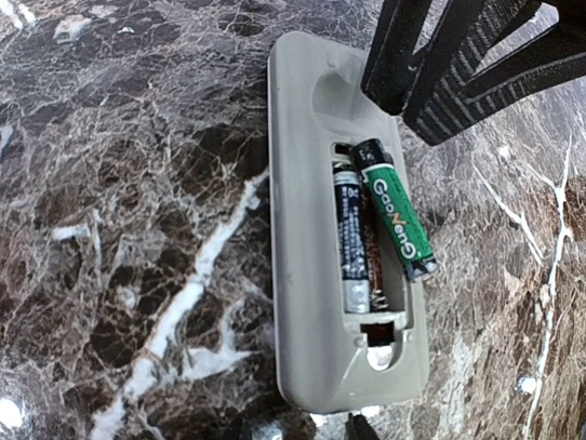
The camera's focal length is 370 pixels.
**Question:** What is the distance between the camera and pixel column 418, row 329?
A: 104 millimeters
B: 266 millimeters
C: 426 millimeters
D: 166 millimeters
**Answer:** A

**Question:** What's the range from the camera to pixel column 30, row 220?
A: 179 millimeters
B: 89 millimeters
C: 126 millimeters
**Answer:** B

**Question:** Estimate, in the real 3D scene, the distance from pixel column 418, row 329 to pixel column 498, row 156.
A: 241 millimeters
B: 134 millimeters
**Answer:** B

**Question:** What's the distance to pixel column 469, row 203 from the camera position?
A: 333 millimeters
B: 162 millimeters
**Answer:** B

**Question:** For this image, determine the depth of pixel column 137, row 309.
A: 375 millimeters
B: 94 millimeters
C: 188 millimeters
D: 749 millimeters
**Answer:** B

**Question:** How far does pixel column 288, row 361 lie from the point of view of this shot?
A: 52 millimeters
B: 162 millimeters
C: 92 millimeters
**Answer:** C

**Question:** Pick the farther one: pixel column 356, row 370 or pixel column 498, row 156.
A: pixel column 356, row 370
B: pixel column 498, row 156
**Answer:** B

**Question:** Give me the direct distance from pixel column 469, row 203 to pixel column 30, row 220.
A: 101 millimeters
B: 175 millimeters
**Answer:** B

